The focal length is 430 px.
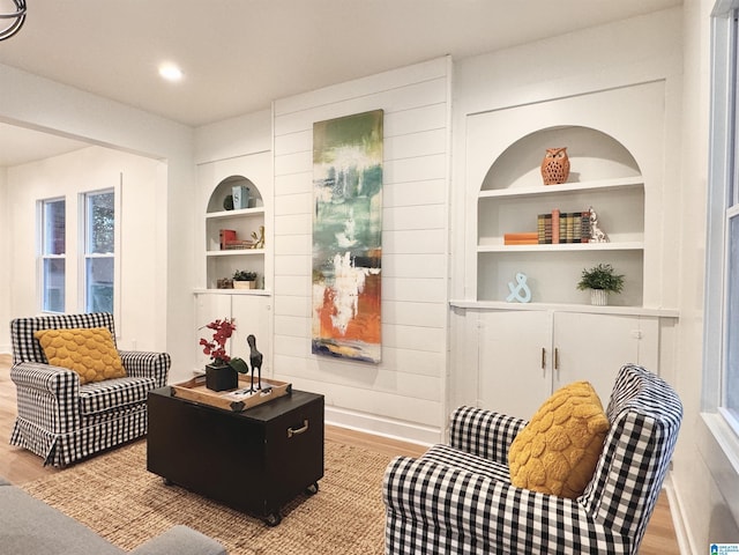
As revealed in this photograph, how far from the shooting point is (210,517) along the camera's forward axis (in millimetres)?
2145

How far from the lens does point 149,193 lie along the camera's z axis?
4.79 metres

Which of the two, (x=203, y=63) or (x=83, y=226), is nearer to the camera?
(x=203, y=63)

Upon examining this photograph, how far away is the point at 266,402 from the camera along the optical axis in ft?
7.43

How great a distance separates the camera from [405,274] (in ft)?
10.5

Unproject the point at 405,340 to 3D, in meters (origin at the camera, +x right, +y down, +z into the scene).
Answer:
(0.27, 0.47, 3.21)

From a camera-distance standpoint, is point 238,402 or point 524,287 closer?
point 238,402

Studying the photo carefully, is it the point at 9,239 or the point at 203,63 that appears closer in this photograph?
the point at 203,63

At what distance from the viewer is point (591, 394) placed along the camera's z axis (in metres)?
1.44

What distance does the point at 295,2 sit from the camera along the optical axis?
96.2 inches

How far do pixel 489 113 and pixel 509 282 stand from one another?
46.6 inches

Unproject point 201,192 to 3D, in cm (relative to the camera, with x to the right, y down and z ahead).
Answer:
(-175, -89, 452)

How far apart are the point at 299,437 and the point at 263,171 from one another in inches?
106

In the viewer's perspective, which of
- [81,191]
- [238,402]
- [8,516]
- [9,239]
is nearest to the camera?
[8,516]

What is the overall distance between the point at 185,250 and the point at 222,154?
1.06 meters

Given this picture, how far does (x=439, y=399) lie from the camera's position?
3090mm

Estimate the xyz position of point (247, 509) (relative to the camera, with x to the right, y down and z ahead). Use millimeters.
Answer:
(-580, 1102, 2061)

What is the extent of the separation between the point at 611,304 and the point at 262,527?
2395mm

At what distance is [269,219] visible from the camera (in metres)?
4.00

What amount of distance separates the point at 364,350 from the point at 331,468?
915mm

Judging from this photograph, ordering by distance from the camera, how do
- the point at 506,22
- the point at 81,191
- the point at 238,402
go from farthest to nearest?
the point at 81,191
the point at 506,22
the point at 238,402

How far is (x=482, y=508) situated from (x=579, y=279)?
80.5 inches

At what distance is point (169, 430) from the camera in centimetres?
234
